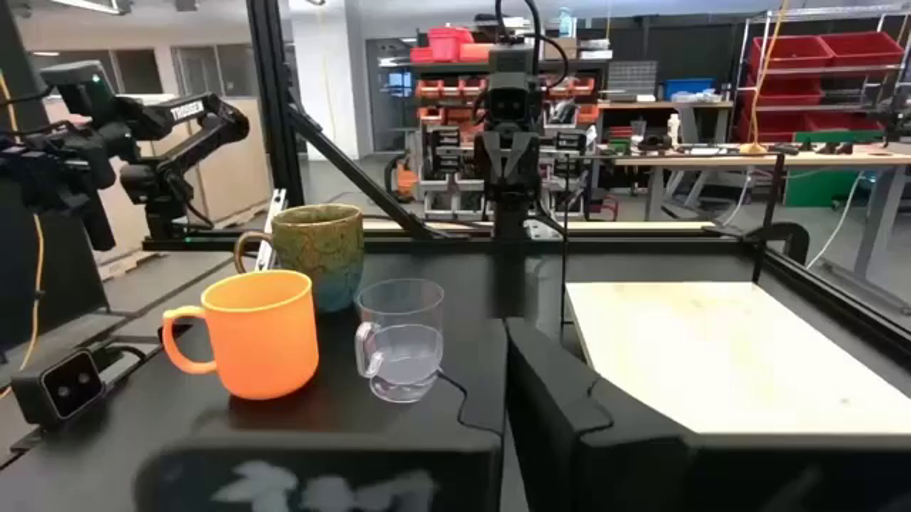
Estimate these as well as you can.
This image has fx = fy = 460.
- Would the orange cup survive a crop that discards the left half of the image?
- no
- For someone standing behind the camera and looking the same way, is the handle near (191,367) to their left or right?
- left
